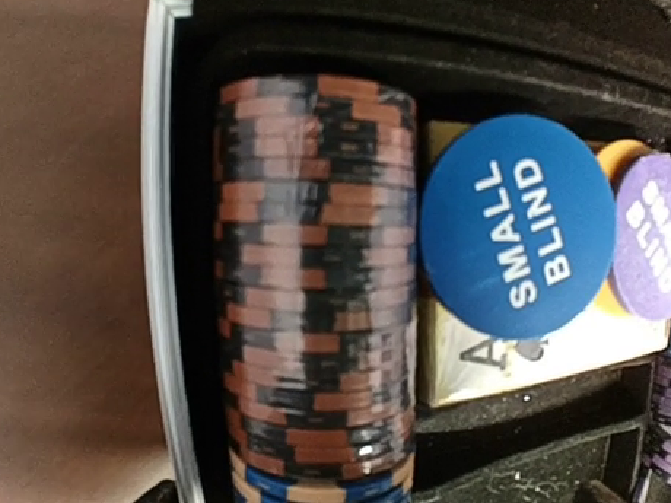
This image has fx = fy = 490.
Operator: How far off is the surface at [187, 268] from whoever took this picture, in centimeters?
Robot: Depth: 9.3 cm.
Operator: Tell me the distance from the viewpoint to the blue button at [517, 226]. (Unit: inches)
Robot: 3.7 in, roughly.
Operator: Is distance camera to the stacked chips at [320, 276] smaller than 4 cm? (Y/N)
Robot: N
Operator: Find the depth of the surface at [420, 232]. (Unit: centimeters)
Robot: Roughly 9.2 cm from the viewpoint.
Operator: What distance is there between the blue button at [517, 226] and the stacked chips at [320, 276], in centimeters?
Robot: The distance is about 4.3 cm.
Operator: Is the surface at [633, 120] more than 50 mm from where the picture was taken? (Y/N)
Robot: Y
